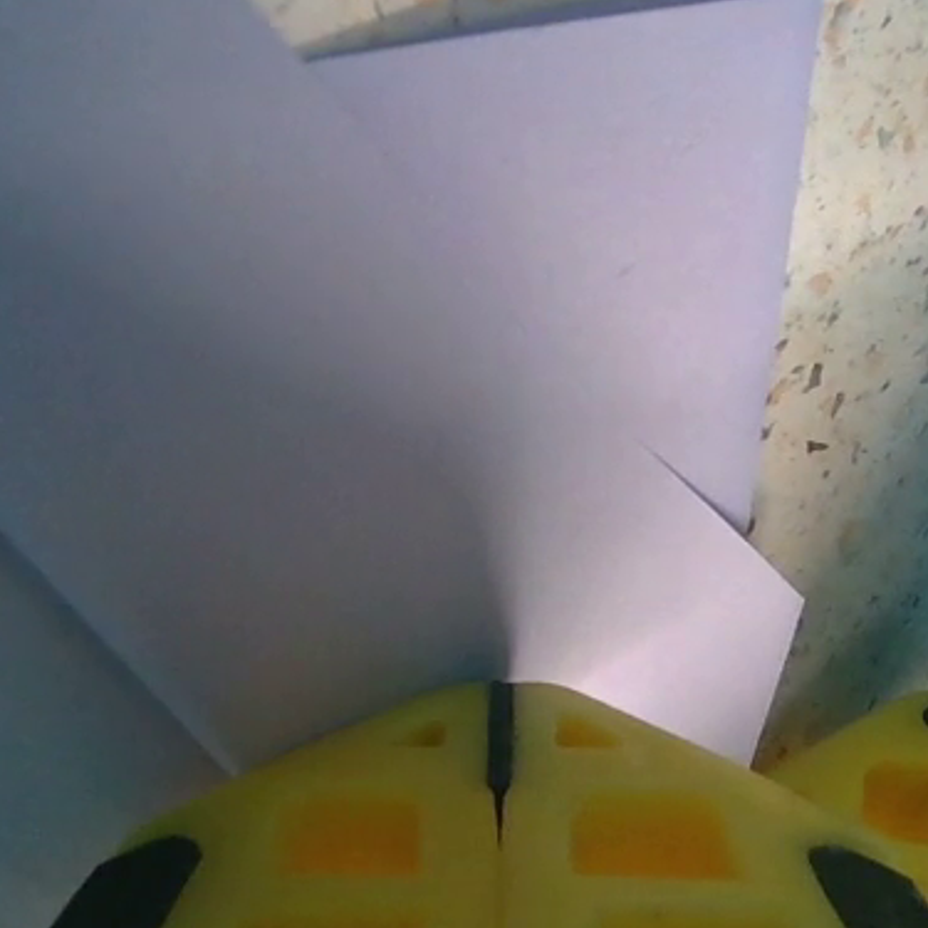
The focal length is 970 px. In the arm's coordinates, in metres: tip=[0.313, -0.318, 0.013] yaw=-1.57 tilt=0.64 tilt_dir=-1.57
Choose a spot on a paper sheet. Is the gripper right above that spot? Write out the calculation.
Paper sheet: pixel (221, 365)
Spot straight below the gripper: (487, 721)
Offset right in the image: about -0.021 m
Offset up in the image: about 0.045 m
Image right, in the arm's axes = (cos(yaw), sin(yaw)) = (cos(-1.57), sin(-1.57)) = (0.001, -1.000)
Image up, in the arm's axes = (-sin(yaw), cos(yaw)) = (1.000, 0.001)
Move = offset right * image right + offset up * image up = -0.021 * (0.001, -1.000) + 0.045 * (1.000, 0.001) = (0.045, 0.021) m
New position = tip + move = (0.313, -0.318) + (0.045, 0.021) = (0.358, -0.297) m
Distance to move = sqrt(0.045^2 + 0.021^2) = 0.050 m
Lined up (within 0.02 m)? 0.050 >= 0.02, so no
